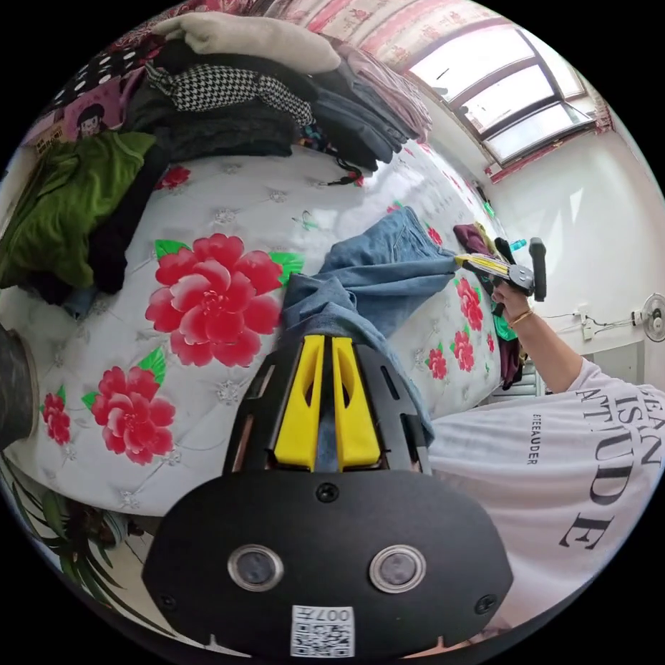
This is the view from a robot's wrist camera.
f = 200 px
line length the point at [199, 197] to the point at [195, 412] (m) ... 0.35
the point at [199, 197] depth from viewpoint (m) ... 0.26
distance camera to the point at [237, 362] (m) ... 0.26
depth of the point at [399, 437] (m) ... 0.07
